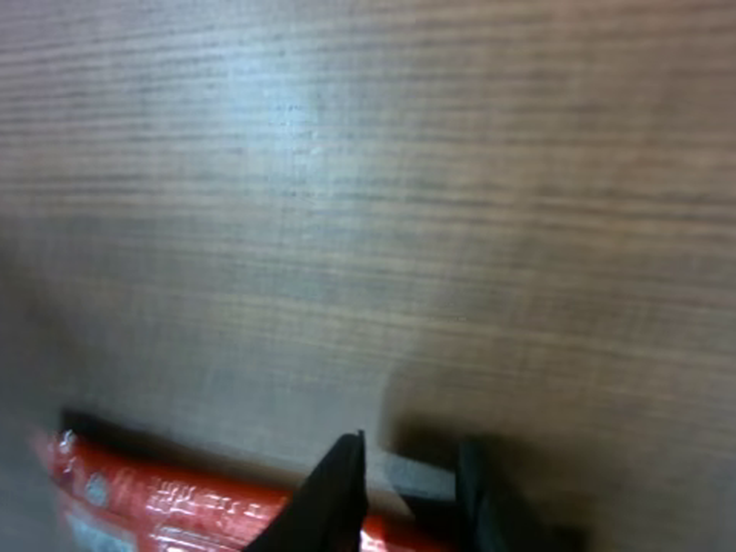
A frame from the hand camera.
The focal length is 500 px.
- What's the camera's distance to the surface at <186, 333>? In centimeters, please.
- 12.0 cm.
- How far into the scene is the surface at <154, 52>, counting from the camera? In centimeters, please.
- 11.2 cm.
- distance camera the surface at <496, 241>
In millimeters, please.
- 88 mm.
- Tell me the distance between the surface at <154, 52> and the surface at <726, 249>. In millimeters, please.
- 119 mm.
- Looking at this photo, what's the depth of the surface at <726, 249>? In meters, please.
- 0.073 m.
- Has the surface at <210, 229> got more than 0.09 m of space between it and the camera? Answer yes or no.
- Yes.
